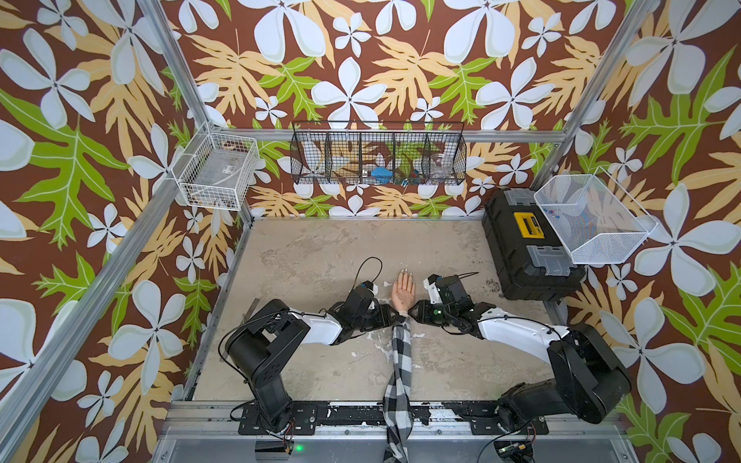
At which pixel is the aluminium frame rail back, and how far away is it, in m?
(272, 135), 0.937 m
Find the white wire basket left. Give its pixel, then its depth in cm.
(215, 170), 86.9 cm
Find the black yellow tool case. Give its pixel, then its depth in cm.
(531, 262), 86.9 cm
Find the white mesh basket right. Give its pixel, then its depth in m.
(594, 220), 0.845 m
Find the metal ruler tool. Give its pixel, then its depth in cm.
(246, 316), 95.0 cm
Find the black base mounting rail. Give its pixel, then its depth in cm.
(284, 418), 65.8 cm
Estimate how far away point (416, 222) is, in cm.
122.4
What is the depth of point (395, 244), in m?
1.157
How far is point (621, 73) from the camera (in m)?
0.769
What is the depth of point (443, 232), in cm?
119.6
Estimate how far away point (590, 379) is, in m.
0.437
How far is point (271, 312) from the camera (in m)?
0.516
